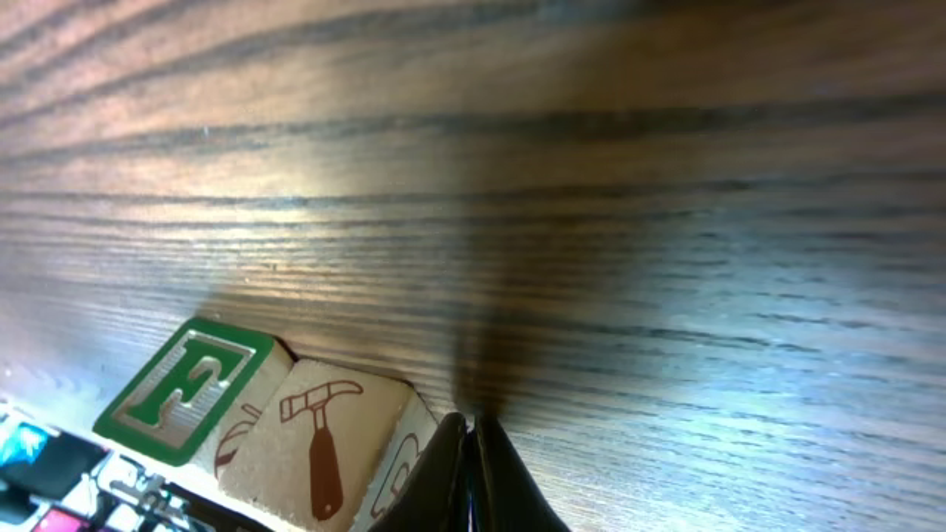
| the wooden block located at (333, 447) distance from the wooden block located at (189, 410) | 0.032 metres |
